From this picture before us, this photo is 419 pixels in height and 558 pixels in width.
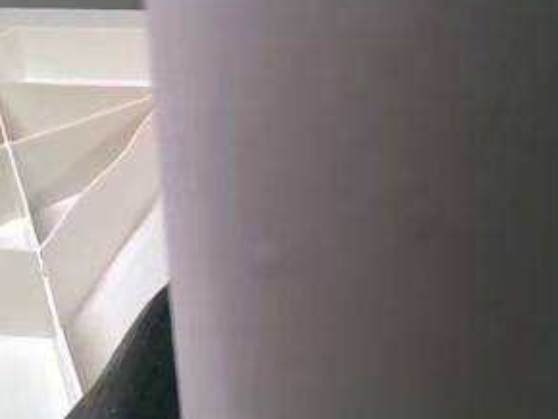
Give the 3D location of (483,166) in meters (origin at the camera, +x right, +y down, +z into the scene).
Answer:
(0.012, -0.003, 0.044)

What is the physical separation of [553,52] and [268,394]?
0.030m

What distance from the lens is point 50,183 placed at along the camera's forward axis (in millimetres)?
316

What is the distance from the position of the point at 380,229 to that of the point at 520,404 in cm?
1.5

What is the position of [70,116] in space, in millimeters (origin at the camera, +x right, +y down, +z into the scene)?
(-94, -43, 360)

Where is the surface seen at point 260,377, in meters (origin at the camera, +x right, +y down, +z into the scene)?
(-0.001, 0.012, 0.056)

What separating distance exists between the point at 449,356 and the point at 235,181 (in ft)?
0.060

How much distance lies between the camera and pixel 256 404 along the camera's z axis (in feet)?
0.185

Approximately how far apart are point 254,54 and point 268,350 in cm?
2.0

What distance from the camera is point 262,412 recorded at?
0.056 m

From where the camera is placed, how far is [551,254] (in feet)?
0.151

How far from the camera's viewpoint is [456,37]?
0.139 feet

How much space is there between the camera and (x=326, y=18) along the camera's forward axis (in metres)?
0.045

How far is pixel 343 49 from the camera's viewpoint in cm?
4.5

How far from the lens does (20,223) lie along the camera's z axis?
0.974ft

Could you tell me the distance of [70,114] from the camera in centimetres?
36.1
